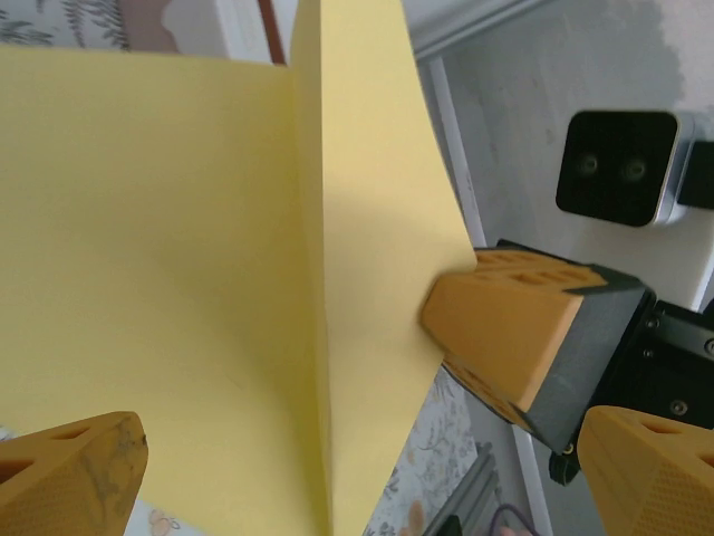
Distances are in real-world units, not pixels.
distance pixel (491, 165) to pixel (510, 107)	11.0 cm
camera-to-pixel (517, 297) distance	11.7 cm
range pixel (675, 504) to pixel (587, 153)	13.6 cm
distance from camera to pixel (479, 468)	71.0 cm
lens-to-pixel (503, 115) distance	81.5 cm
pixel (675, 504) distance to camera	6.7 cm
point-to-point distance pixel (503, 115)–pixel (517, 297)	79.4 cm
